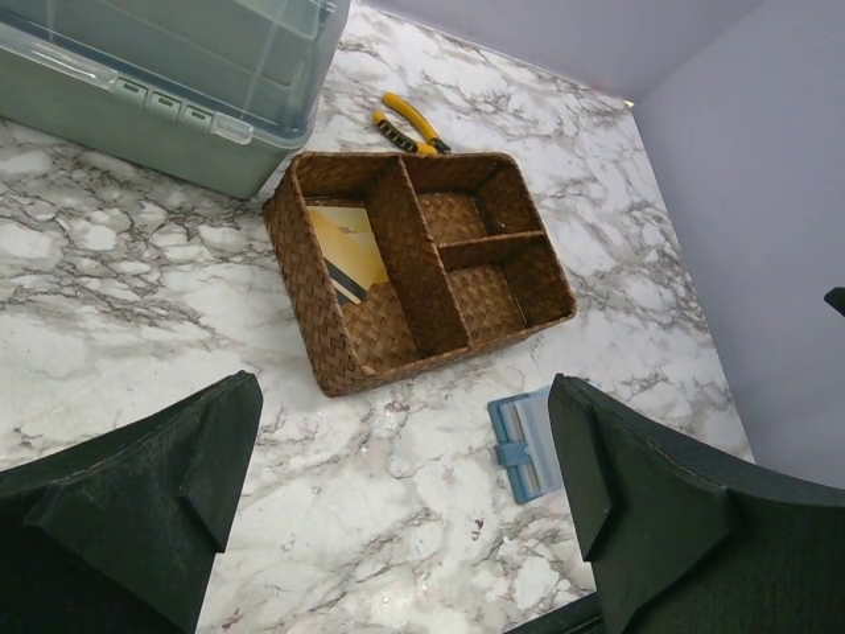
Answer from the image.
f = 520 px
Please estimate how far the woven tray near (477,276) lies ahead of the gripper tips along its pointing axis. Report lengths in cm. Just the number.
32.8
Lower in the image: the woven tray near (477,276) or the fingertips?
The fingertips.
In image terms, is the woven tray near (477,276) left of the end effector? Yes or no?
No.
